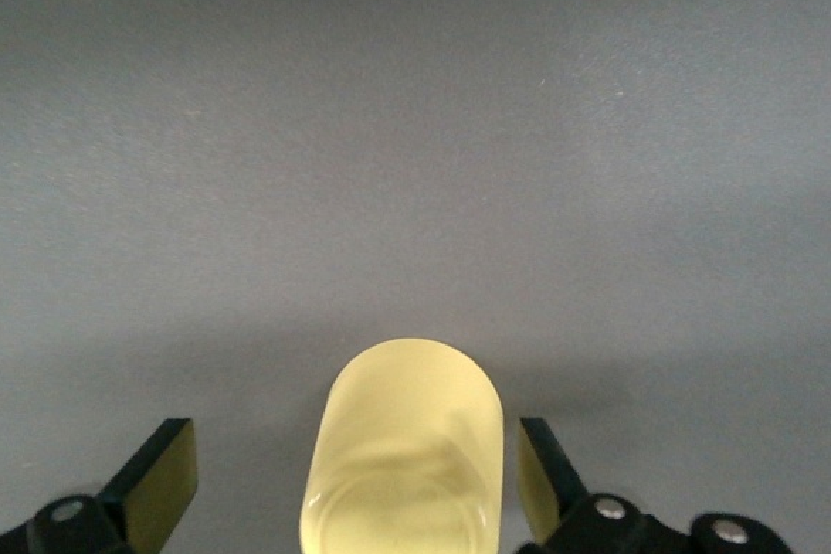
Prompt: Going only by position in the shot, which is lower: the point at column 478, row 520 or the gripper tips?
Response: The point at column 478, row 520 is lower in the shot.

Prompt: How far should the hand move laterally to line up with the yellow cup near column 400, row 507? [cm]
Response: 1.6 centimetres right, roughly.

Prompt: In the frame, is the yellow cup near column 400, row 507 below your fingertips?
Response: Yes.

